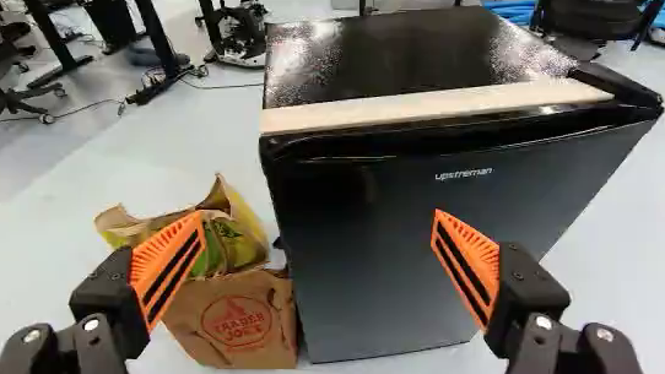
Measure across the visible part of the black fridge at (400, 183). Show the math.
Real size ≈ 44.2 cm
Edge pixels: (272, 196), (621, 162)
Size in pixels = √((621 - 272)² + (196 - 162)²) = 351 px
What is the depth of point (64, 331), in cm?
10.6
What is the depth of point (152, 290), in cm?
12.9
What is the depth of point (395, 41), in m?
0.483
